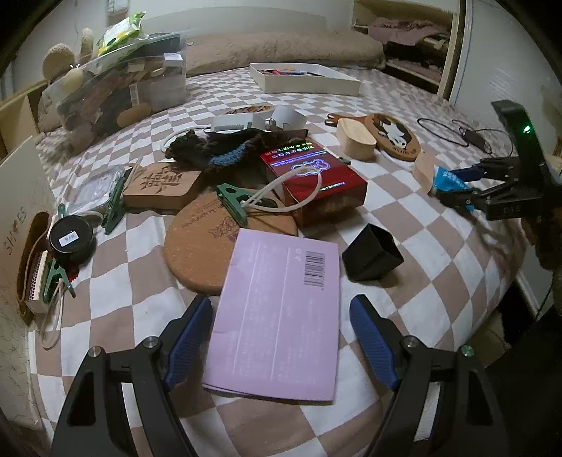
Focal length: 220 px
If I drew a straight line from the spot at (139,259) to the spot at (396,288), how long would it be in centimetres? 18.1
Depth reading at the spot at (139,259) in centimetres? 13.6
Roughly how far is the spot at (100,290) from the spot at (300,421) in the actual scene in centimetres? 15.6
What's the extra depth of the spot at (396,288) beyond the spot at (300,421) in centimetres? 4.5
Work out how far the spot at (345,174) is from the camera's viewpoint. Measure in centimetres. 14.9
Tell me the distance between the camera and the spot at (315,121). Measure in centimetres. 30.5
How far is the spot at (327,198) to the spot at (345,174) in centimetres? 3.0
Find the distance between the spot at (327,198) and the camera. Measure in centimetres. 13.7
